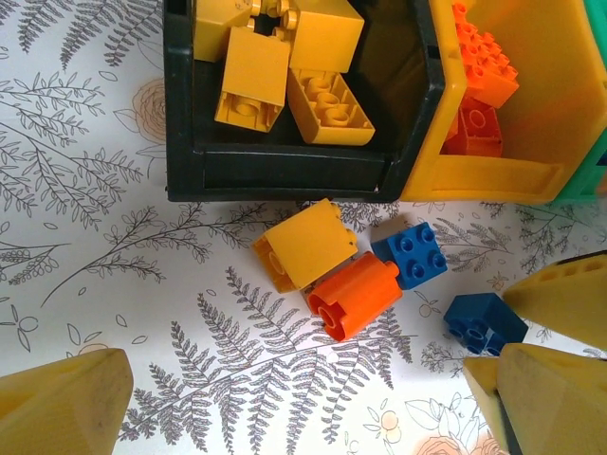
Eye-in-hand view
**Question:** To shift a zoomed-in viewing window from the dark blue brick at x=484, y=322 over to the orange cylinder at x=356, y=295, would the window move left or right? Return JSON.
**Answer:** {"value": "left"}

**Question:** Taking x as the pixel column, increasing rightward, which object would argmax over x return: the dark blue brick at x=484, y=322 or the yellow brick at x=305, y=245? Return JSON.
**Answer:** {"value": "the dark blue brick"}

